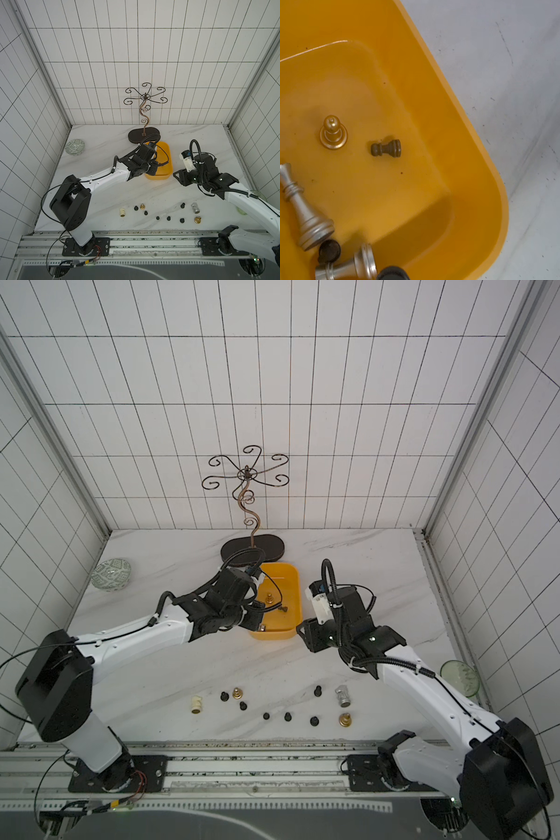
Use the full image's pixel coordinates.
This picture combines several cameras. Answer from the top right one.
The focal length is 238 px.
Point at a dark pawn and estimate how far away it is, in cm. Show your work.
Location: (385, 148)
Endpoints: (370, 148), (401, 148)
Size in the image = 401 - 370 = 31 px
Real size ≈ 2.8 cm
Depth = focal length × real size / size in the image = 238 × 2.8 / 31 = 21.5 cm
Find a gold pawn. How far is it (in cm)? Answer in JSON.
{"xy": [333, 133], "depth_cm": 20.1}
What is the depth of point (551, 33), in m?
0.309
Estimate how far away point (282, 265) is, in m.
0.142
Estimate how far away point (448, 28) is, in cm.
27.6
